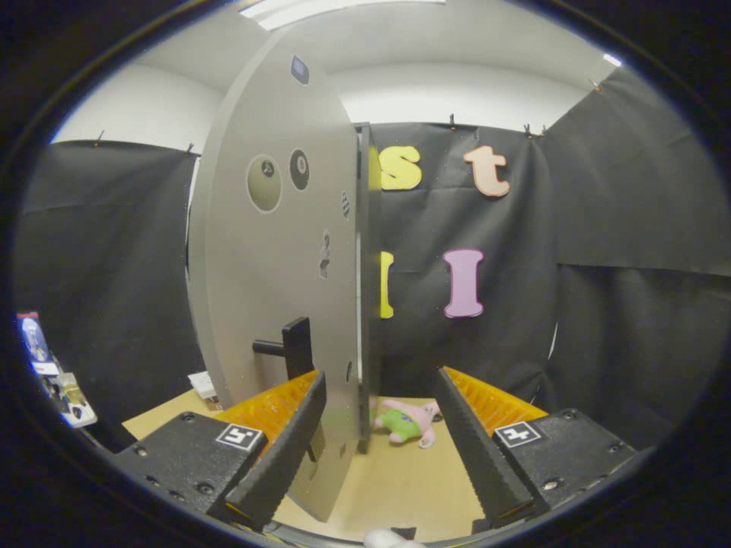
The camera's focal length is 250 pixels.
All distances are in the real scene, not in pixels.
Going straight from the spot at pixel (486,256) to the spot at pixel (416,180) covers 42 centimeters.
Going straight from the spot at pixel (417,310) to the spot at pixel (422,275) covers 15 centimeters.
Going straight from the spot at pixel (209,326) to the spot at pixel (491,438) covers 15 centimeters.
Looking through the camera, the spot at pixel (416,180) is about 86 centimeters away.
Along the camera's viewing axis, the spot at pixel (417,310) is 88 centimeters out.
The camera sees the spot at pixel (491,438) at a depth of 7 centimeters.
